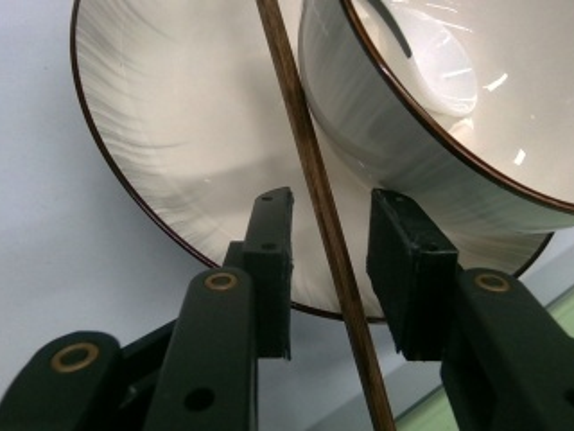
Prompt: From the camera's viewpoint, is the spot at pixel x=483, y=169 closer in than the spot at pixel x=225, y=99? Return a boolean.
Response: True

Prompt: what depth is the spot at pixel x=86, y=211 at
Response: ~12.8 centimetres

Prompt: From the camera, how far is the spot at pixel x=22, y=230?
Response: ~12.1 centimetres

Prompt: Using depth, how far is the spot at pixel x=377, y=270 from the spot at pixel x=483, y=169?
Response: ~3.2 centimetres

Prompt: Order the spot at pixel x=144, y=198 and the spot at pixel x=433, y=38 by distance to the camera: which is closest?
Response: The spot at pixel x=144, y=198

